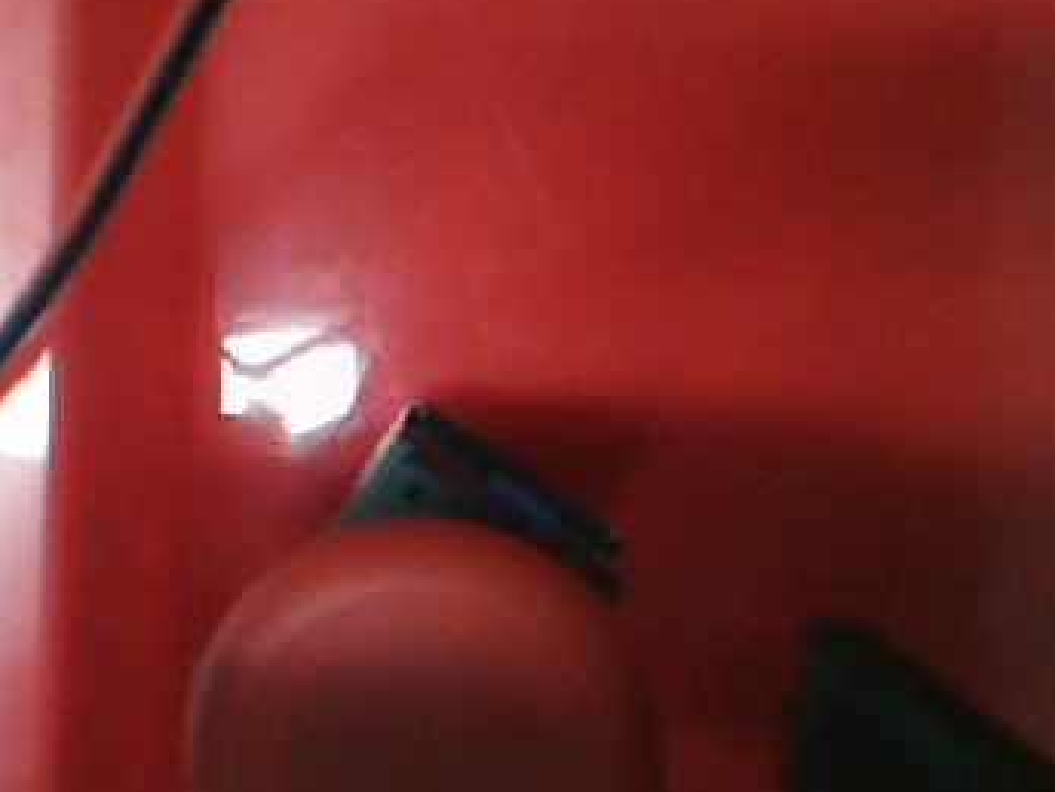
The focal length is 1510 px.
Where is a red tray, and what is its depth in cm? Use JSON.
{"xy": [832, 96], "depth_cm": 18.8}
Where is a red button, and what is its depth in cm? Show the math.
Pixel: (424, 787)
Edges: (185, 752), (660, 752)
Apparent size = 660 − 185 = 475 px
True size ≈ 3.7 cm
Depth = focal length × true size / apparent size = 1510 × 3.7 / 475 = 11.8 cm
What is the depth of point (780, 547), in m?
0.192
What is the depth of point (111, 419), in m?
0.171
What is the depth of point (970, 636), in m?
0.191
